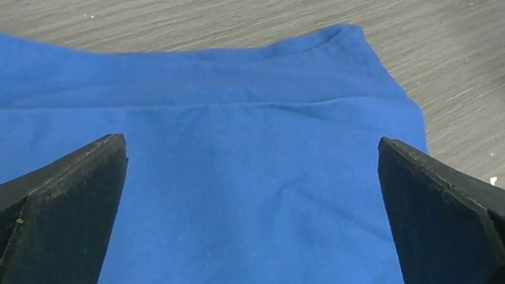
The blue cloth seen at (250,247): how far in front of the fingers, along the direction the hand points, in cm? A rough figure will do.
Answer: 2 centimeters
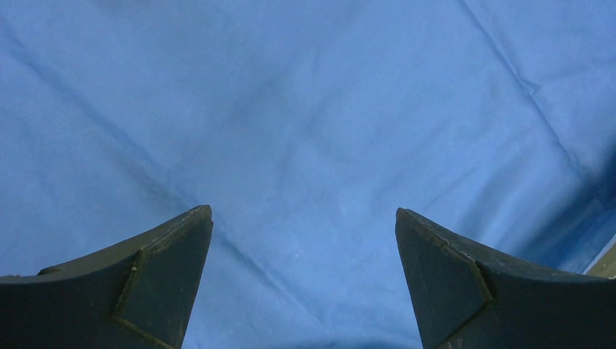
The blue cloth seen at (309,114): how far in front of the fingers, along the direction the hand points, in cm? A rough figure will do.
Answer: 14 centimeters
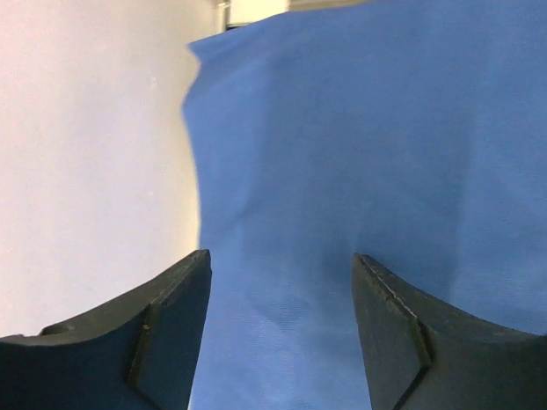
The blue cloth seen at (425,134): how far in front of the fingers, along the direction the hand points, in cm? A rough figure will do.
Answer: 2 centimeters
